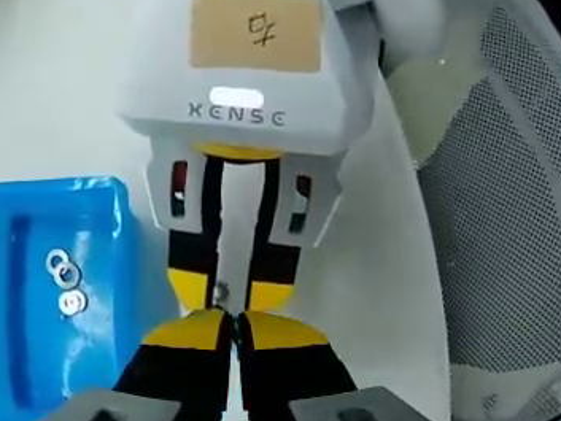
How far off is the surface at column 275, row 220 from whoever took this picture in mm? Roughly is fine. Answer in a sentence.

The surface at column 275, row 220 appears at a camera distance of 151 mm.

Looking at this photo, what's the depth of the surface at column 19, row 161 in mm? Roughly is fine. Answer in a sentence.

The distance from the camera to the surface at column 19, row 161 is 218 mm.

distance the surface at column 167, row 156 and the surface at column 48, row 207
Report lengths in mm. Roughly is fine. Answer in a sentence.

The surface at column 167, row 156 and the surface at column 48, row 207 sit about 125 mm from each other.

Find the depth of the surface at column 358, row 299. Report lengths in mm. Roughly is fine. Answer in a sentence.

In camera coordinates, the surface at column 358, row 299 has a depth of 236 mm.

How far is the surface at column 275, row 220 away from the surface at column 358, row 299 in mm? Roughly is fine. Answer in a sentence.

The straight-line distance between the surface at column 275, row 220 and the surface at column 358, row 299 is 121 mm.

